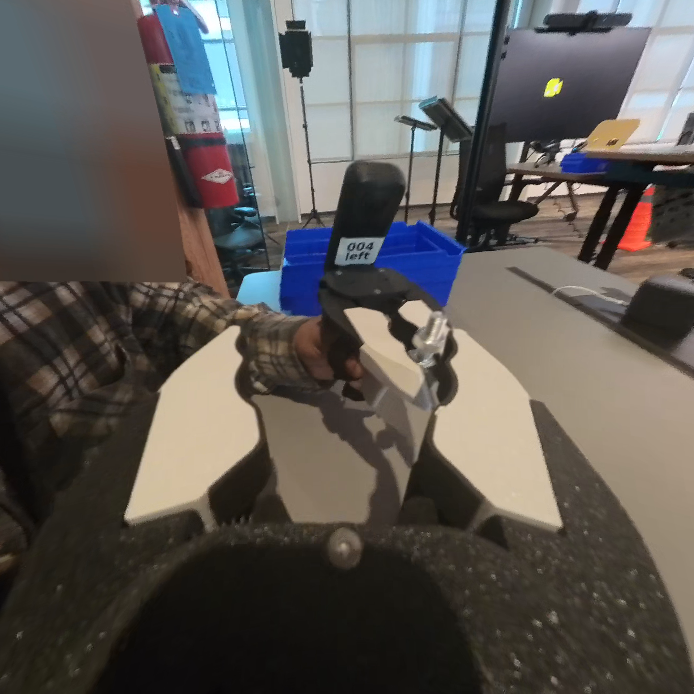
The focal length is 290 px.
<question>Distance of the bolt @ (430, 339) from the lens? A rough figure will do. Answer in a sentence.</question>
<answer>That's 17 cm.</answer>
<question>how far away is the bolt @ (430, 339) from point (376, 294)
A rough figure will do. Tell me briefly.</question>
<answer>Close to 7 cm.</answer>
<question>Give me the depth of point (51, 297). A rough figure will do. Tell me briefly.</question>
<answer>About 22 cm.</answer>
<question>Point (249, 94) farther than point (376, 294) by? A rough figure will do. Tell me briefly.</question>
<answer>345 cm, approximately.</answer>
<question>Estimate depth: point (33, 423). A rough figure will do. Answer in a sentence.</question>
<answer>I'd estimate 19 cm.</answer>
